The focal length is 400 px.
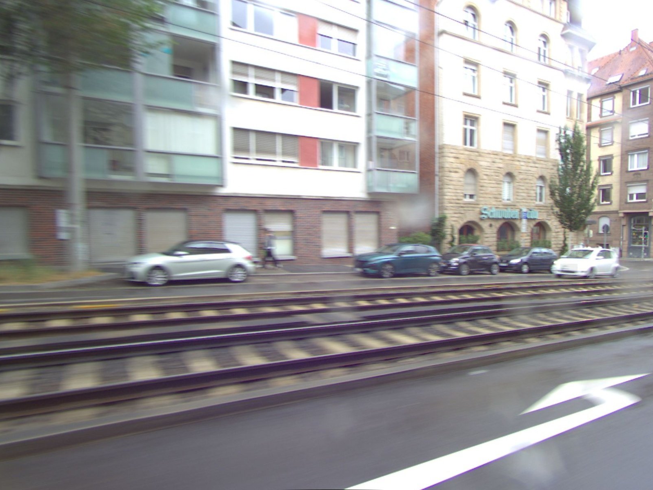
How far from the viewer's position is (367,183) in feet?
71.2

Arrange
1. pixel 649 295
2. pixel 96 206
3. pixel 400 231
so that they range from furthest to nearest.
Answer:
1. pixel 400 231
2. pixel 96 206
3. pixel 649 295

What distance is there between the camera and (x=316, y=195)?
20.4 meters

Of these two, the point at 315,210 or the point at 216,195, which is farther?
the point at 315,210

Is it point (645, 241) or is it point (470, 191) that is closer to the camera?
point (470, 191)

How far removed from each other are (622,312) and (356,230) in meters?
13.5

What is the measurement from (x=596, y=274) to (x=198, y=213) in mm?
19177

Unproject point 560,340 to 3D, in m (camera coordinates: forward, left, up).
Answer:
(6.21, -3.67, -1.43)

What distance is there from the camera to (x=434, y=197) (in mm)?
25200

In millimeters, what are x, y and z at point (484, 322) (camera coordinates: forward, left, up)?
(8301, -3300, -1555)

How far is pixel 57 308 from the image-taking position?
802 centimetres

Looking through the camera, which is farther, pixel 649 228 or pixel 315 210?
pixel 649 228

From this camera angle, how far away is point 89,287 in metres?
12.0

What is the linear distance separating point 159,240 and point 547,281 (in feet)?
52.7

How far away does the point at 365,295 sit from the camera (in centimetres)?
1081

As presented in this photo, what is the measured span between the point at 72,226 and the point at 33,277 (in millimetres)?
2089

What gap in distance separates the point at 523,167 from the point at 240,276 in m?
23.6

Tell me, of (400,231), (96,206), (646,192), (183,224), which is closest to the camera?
(96,206)

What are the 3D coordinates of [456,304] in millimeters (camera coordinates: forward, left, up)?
(9305, -3037, -1328)

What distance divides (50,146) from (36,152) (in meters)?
0.84

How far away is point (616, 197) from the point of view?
44.0 m

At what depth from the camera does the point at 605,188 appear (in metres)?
49.8

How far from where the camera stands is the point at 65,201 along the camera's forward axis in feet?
50.0
